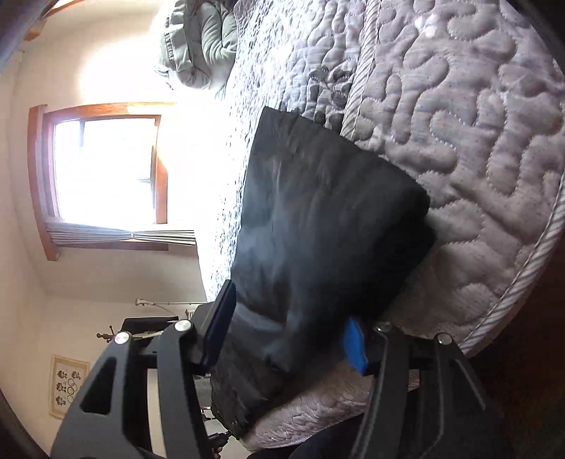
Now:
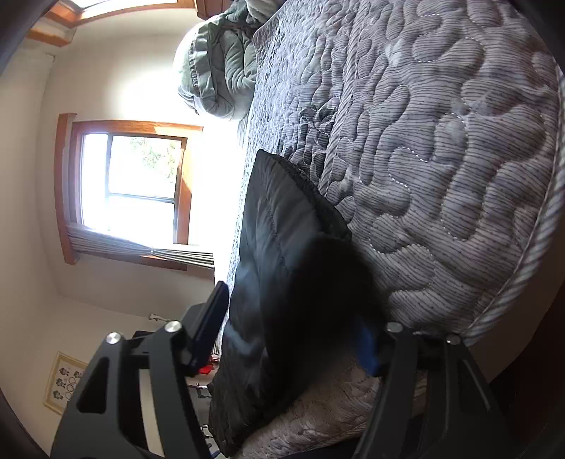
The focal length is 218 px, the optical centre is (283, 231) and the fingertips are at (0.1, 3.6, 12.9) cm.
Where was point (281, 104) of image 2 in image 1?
[280, 67]
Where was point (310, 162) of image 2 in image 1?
[323, 123]
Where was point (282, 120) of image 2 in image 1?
[283, 83]
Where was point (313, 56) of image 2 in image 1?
[321, 19]
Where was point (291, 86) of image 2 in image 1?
[294, 48]
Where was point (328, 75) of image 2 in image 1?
[341, 38]
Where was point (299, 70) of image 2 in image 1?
[304, 32]
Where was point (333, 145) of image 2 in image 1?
[353, 105]
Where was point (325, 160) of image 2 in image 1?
[343, 120]
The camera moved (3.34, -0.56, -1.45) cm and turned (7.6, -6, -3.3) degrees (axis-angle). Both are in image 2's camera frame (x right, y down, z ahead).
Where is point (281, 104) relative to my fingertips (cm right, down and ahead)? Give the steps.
Match in image 1: (280, 67)
Lens distortion: noticeable, but triangulation still works here
Corrected for the turn = (280, 67) rotated by (-7.6, 6, 3.3) degrees = (310, 108)
Parallax in x = 310 - 281 = 29 px
Pixels from centre = 310 - 283 = 27 px
Depth = (focal length * move right - pixels from centre * move ahead) / parallax = (218 * 3.34 - 27 * (-1.45)) / 29 = (728.12 - (-39.15)) / 29 = 767.27 / 29 = 26.5 cm
Right of the camera: about -0.2 cm
Down from the camera: about -17.6 cm
From the fingertips = (right, down, depth) - fingertips = (-0.2, -17.6, 26.5) - (0.1, 3.6, 12.9) = (-0.3, -21.2, 13.6) cm
Would the fingertips close on that exact spot? no
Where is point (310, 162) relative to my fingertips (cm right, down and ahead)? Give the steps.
Match in image 1: (323, 123)
Lens distortion: too large to triangulate
Depth by eye: about 17.9 cm
Right of the camera: about 2.3 cm
Down from the camera: about -5.9 cm
From the fingertips = (right, down, depth) - fingertips = (2.3, -5.9, 17.9) - (0.1, 3.6, 12.9) = (2.2, -9.5, 5.0) cm
Would the fingertips close on that exact spot? no
